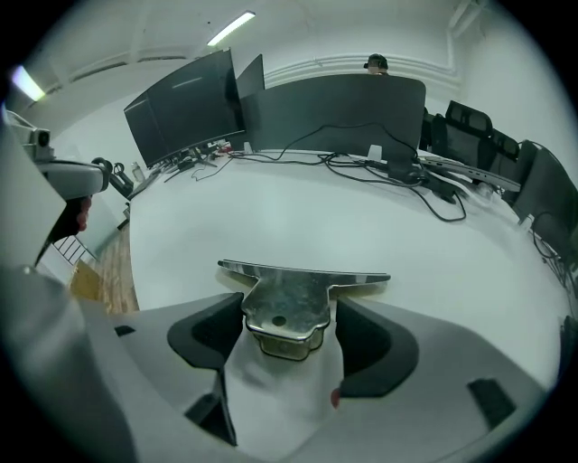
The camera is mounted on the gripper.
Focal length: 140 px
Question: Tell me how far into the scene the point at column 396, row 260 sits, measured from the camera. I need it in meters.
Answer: 0.137 m

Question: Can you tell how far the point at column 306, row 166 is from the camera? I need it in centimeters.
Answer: 37.2 cm

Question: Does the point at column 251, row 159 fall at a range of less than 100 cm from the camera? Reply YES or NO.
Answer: YES

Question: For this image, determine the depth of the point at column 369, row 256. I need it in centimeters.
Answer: 14.7 cm

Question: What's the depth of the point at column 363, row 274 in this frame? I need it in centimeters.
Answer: 11.3 cm

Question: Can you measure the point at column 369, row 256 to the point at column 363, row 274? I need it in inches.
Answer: 1.7 in

